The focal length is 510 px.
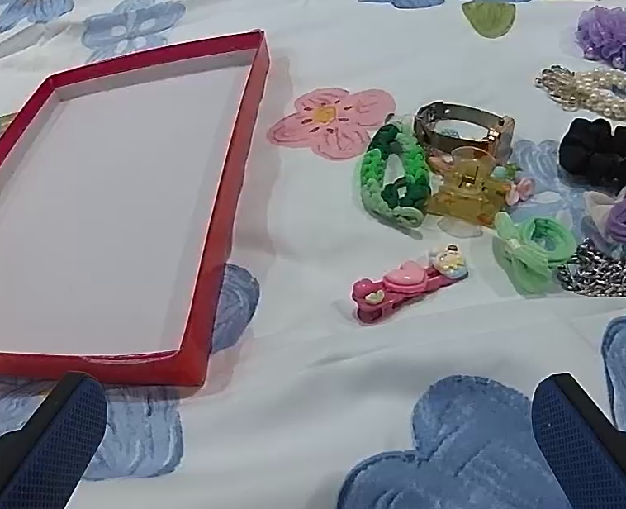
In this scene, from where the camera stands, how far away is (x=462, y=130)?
0.994ft

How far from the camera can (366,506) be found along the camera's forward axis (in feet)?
0.532

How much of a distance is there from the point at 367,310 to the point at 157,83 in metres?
0.286

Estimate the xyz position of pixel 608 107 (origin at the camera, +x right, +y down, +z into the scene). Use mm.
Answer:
(202, -98, 296)

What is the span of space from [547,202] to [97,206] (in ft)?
0.895

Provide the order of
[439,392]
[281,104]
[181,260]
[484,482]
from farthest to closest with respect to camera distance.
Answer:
[281,104], [181,260], [439,392], [484,482]

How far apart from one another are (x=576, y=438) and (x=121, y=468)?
171mm

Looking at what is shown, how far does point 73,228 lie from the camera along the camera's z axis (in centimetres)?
29.9

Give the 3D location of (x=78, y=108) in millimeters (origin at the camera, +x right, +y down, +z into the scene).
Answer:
(-202, -123, 392)

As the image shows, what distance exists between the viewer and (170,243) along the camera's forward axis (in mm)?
275

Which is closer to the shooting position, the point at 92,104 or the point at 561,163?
the point at 561,163

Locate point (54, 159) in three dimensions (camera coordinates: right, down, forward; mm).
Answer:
(-198, -71, 350)

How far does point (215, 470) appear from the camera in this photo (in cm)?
17.9

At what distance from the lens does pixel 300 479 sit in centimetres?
17.0

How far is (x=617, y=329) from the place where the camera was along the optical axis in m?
0.188

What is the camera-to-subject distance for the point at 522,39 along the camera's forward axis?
36.5 centimetres

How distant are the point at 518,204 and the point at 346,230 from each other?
3.71 inches

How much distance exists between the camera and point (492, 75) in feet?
1.101

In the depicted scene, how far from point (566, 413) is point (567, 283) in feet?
0.497

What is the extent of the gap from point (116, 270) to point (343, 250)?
0.411 ft

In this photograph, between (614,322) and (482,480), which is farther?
(614,322)

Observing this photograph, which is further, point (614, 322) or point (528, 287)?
point (528, 287)

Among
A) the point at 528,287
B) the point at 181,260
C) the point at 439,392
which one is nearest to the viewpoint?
the point at 439,392
